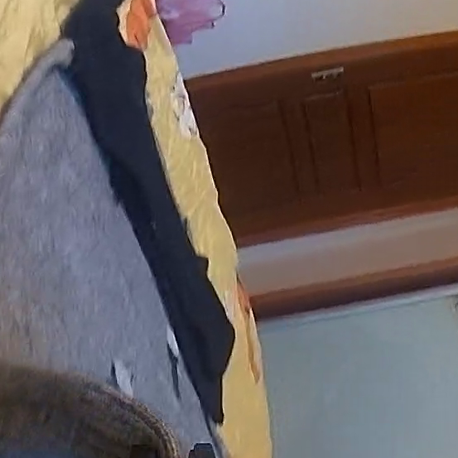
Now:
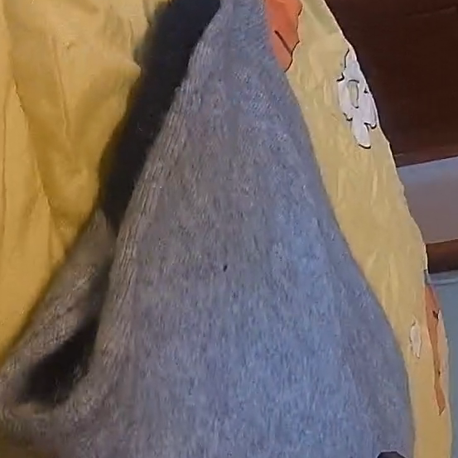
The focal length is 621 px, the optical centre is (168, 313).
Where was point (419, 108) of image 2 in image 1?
[240, 197]
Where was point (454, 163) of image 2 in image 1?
[271, 248]
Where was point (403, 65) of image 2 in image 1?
[227, 156]
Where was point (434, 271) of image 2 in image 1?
[250, 319]
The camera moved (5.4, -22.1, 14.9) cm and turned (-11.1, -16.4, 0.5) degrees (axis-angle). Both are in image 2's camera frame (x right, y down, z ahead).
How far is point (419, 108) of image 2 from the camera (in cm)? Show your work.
Same point in image 1: (240, 197)
Lens distortion: too large to triangulate
Depth ≈ 234.4 cm
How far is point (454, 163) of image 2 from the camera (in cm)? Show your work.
Same point in image 1: (271, 248)
Lens distortion: too large to triangulate
Depth ≈ 250.2 cm
